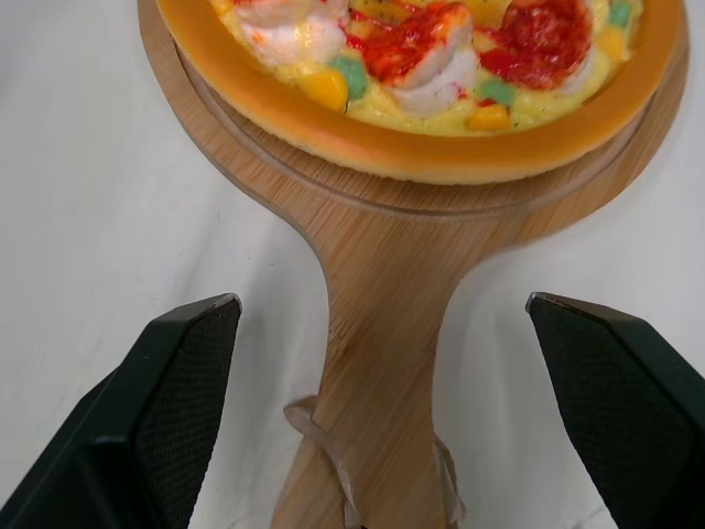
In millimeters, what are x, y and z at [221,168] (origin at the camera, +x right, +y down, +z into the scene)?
(-40, -30, 130)

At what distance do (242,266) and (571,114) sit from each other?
0.103 meters

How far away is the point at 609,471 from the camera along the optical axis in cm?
7.3

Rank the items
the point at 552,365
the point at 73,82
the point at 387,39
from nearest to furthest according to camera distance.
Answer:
the point at 552,365 → the point at 387,39 → the point at 73,82

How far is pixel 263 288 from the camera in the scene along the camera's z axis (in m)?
0.127

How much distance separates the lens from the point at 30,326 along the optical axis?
4.70 inches

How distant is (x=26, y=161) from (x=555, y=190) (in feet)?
0.537

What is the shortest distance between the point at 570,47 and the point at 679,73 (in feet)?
0.196

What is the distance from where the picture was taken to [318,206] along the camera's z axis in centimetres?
12.5

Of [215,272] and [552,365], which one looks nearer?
[552,365]

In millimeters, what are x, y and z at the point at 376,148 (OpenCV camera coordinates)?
(6, -30, 109)

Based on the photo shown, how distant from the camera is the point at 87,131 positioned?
0.448 feet

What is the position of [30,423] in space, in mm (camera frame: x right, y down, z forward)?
(-86, 41, 113)

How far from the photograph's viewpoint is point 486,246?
4.93 inches

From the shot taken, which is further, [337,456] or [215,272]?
[215,272]

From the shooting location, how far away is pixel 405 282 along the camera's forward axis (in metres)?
0.120

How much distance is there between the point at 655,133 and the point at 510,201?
60mm

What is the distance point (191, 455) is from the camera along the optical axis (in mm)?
72

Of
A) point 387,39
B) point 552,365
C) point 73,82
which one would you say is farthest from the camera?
point 73,82

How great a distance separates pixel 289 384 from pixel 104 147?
9.5 centimetres

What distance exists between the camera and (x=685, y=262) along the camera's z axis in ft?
0.460

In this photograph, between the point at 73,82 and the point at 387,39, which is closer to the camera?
the point at 387,39

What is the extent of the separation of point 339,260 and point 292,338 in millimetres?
26
